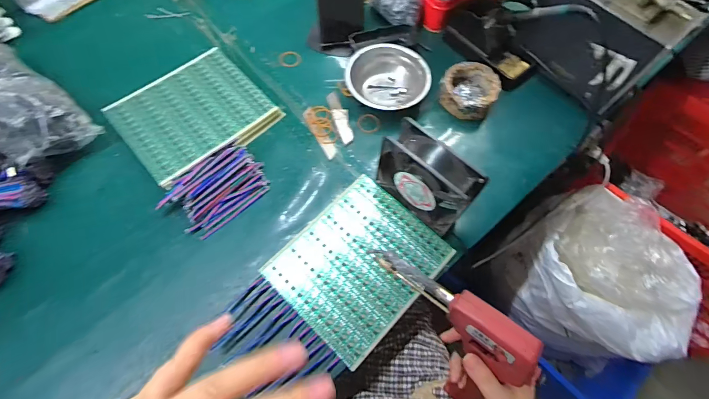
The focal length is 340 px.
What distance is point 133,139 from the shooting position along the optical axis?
478 millimetres

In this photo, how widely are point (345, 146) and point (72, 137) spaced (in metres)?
0.375

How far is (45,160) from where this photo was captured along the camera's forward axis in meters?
0.459

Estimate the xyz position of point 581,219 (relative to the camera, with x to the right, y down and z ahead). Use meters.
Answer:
(0.535, 0.048, 0.802)

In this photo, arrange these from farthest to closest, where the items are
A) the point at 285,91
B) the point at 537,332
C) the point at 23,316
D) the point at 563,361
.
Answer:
the point at 563,361 > the point at 537,332 > the point at 285,91 > the point at 23,316

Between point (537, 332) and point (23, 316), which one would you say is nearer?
point (23, 316)

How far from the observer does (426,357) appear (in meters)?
0.493

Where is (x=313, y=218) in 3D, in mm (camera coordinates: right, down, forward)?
(-56, 25, 463)

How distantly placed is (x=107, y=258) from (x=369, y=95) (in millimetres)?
431

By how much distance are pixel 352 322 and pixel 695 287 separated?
2.830 feet

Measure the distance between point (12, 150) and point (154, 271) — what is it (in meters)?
0.220

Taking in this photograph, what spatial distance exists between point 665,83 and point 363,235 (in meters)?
1.187

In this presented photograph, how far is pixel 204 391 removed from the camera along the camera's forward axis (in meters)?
0.162

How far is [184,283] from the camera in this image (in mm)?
419

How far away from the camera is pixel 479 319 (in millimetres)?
305

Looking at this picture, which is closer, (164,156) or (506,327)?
(506,327)

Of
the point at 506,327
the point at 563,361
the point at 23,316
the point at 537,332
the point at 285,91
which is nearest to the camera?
the point at 506,327

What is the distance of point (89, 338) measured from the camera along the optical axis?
390mm

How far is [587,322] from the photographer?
2.311ft

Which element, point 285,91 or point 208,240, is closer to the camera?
point 208,240

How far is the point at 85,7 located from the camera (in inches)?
24.18

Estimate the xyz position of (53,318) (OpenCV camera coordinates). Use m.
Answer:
(-0.350, 0.138, 0.395)

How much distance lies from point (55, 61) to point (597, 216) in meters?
1.144
